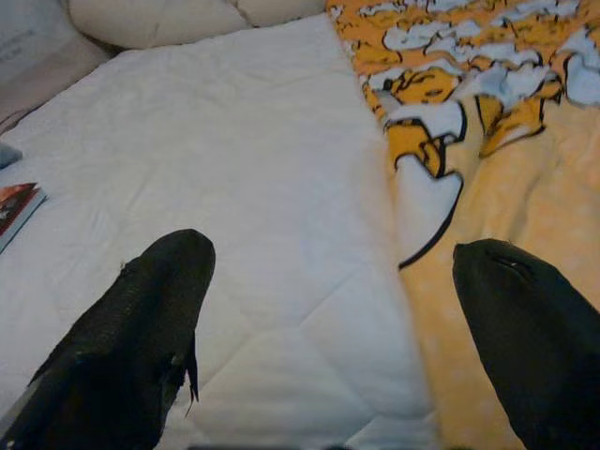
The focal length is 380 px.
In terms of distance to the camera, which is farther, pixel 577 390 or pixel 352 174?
pixel 352 174

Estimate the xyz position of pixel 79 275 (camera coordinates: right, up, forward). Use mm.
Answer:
(-234, -53, 397)

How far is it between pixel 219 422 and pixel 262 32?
1.03 metres

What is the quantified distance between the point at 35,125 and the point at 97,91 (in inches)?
6.54

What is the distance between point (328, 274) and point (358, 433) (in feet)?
0.43

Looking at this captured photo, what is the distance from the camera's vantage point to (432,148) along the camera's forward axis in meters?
0.37

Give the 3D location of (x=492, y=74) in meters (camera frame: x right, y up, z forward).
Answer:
(0.250, 0.199, 0.504)

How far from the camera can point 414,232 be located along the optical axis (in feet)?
1.07

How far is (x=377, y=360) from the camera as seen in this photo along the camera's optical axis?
11.75 inches

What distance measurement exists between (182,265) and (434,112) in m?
0.39

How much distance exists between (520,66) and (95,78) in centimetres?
97.0

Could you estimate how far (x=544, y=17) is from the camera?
756mm

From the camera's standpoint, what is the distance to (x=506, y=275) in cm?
8.0

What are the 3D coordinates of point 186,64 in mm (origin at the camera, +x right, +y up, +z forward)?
(-289, 395, 939)

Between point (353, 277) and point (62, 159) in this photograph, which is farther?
point (62, 159)

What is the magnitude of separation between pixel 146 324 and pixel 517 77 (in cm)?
61.3

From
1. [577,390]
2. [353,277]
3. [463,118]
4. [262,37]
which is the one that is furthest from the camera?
[262,37]

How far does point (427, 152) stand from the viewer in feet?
1.21

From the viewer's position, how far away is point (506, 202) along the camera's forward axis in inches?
13.21

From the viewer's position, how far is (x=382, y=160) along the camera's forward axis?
46.8 cm

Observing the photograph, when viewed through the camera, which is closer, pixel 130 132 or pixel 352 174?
pixel 352 174

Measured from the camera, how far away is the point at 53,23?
101.2 centimetres

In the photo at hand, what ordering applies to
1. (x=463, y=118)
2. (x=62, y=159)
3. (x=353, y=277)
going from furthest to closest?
(x=62, y=159) → (x=463, y=118) → (x=353, y=277)
